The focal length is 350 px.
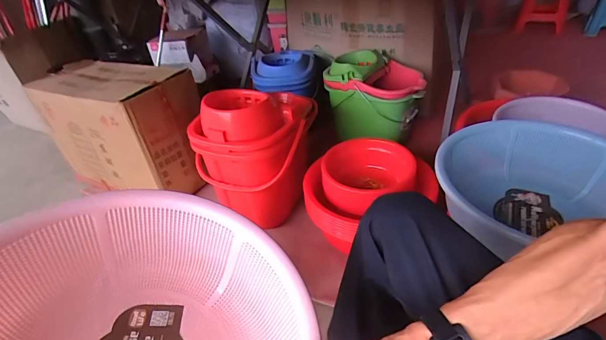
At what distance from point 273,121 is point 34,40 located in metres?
1.399

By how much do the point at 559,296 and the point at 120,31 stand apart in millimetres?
2194

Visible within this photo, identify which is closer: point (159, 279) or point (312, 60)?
point (159, 279)

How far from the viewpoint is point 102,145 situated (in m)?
1.110

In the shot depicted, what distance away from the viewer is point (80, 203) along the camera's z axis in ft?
1.453

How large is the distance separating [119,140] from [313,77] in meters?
0.719

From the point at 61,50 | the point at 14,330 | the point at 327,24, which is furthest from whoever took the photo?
the point at 61,50

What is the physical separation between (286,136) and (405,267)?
532 mm

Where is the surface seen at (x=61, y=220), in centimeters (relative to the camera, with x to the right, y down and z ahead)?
(-30.1, 6.3, 43.6)

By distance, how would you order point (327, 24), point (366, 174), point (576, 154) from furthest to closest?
point (327, 24), point (366, 174), point (576, 154)

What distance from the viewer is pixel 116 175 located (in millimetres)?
1183

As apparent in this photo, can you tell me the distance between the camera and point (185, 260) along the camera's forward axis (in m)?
0.514

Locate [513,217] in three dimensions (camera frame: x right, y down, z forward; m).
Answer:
(0.457, 0.104, 0.759)

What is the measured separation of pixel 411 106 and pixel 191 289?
1.000 m

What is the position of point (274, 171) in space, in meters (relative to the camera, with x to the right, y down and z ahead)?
(-0.078, 0.003, 0.955)

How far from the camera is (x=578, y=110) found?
1079mm

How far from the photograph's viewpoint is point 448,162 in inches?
30.41

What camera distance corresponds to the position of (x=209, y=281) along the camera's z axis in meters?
0.515

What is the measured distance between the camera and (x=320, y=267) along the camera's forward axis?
0.958 meters

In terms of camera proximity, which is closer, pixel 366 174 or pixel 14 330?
pixel 14 330

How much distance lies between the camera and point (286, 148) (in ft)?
3.033

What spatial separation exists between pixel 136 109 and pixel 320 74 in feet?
2.197

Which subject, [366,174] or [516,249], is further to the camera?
[366,174]
